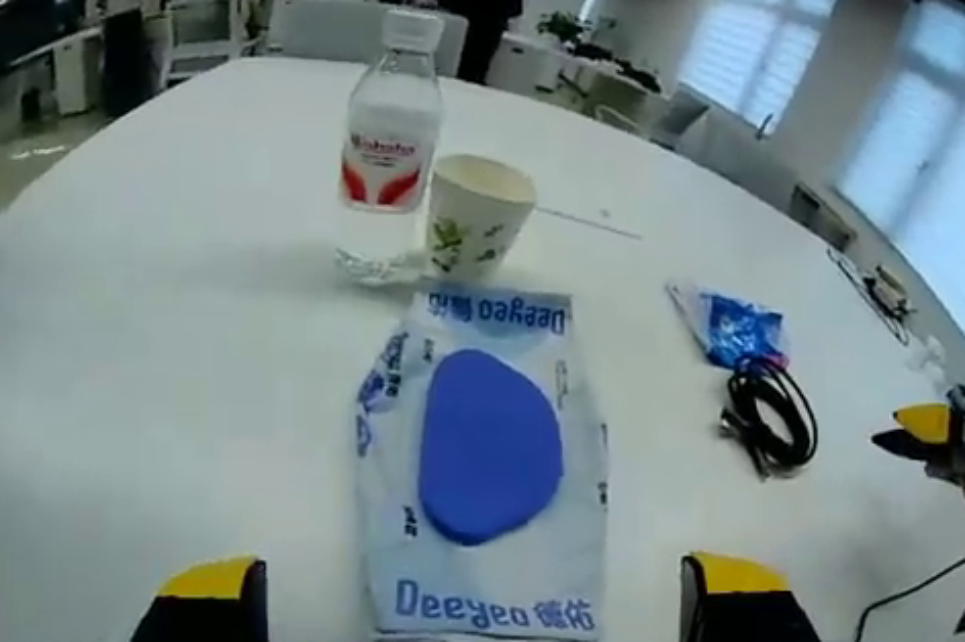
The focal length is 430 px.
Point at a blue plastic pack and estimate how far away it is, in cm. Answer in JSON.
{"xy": [732, 328], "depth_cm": 36.2}
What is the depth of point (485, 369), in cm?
24.7
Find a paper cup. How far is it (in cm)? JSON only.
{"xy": [483, 199], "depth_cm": 24.4}
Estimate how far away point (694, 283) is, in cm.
43.3
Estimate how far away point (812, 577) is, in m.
0.22
